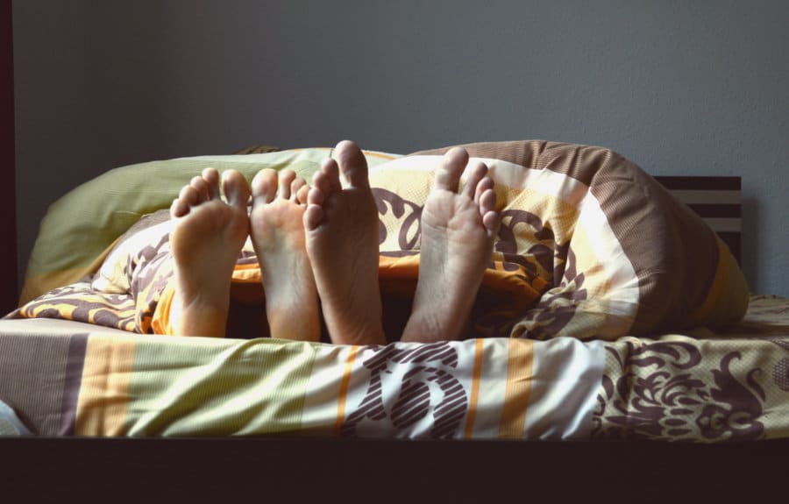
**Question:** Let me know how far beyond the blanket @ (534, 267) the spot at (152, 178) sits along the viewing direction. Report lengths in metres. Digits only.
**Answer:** 0.67

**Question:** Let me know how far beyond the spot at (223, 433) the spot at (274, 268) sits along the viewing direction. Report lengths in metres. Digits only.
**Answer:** 0.23

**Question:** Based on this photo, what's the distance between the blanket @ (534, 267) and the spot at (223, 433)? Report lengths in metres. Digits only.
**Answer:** 0.55

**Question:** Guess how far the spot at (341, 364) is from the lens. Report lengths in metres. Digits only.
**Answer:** 1.56

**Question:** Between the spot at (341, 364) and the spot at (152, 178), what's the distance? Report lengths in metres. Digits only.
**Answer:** 1.07

